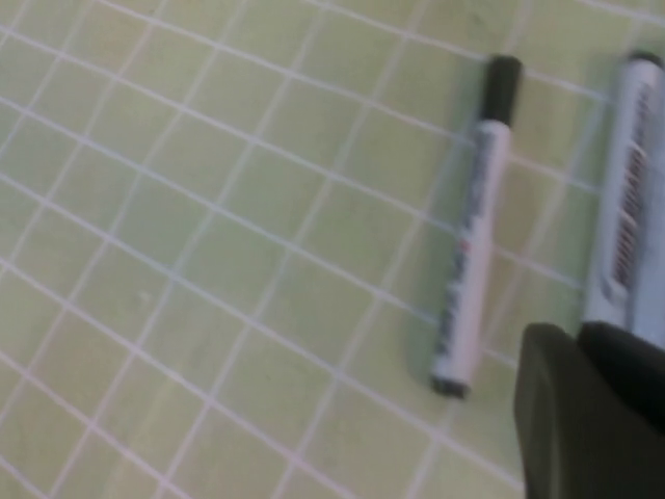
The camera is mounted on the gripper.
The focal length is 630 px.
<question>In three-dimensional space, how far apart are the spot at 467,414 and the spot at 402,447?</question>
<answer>0.029 metres</answer>
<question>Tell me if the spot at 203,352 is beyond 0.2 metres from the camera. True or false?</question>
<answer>true</answer>
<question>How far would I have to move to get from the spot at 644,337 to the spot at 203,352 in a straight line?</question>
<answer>0.186 metres</answer>
